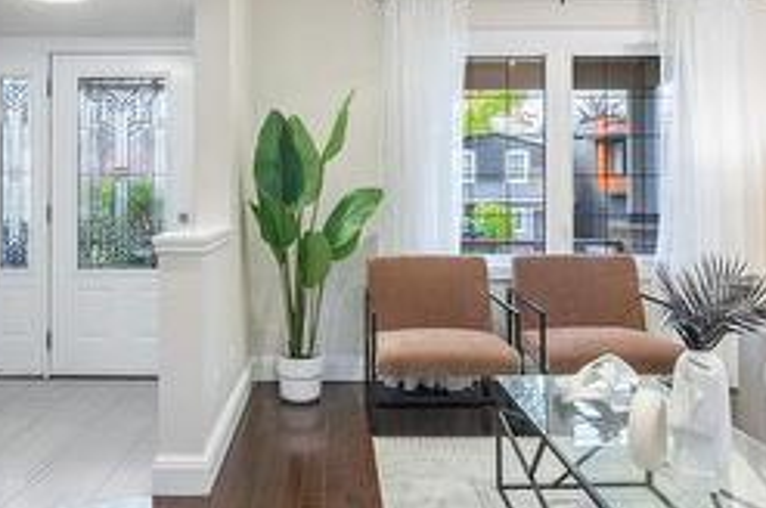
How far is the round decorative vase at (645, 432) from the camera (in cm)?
209.2
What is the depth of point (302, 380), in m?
4.352
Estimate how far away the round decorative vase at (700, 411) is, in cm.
222.1
